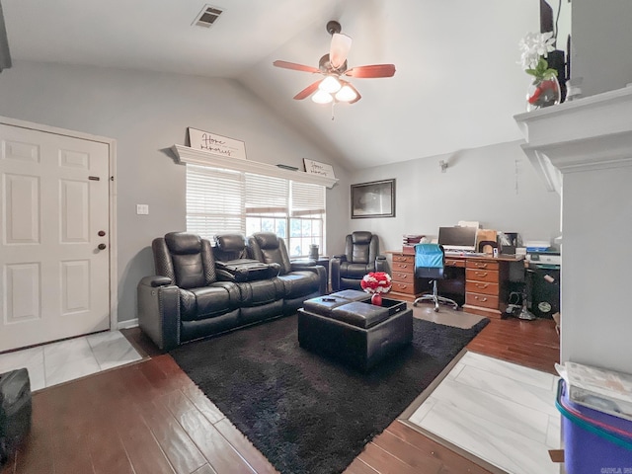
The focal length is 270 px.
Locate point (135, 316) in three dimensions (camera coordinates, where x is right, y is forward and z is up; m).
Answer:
(-2.08, 3.07, -0.92)

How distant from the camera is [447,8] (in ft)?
7.96

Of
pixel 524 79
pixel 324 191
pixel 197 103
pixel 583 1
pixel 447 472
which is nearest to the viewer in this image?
pixel 583 1

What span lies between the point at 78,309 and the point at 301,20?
3.73m

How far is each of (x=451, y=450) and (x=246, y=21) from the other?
358cm

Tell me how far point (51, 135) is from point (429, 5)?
12.3ft

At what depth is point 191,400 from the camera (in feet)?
5.50

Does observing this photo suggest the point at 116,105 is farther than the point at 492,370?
Yes

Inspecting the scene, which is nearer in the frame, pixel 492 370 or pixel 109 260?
pixel 492 370

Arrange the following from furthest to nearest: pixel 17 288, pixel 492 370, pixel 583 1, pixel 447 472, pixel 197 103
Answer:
pixel 197 103
pixel 17 288
pixel 492 370
pixel 447 472
pixel 583 1

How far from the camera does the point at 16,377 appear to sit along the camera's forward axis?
143 cm

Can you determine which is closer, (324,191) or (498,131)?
(498,131)

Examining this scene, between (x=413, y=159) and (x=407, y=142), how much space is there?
0.46 m

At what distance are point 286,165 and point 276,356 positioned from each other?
320cm

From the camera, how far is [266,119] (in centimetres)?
428

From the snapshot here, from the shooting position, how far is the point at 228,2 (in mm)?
2209

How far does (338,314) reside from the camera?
214 centimetres

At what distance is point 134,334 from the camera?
2.80 m

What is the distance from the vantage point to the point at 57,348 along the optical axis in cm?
244

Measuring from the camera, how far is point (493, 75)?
2896 mm

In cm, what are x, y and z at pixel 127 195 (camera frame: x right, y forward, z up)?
(-212, 299, 47)

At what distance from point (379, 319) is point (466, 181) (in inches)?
125

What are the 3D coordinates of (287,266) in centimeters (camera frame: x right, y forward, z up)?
(-41, 385, -42)
